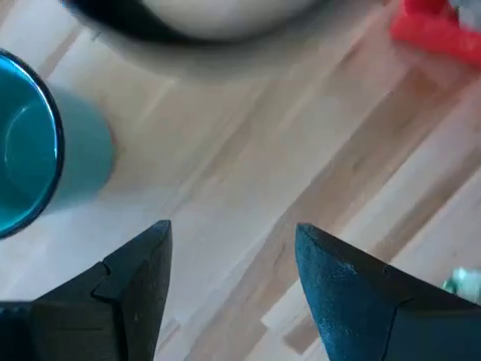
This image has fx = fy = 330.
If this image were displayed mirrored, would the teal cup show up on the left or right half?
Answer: right
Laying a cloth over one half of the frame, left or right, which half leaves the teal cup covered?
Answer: left
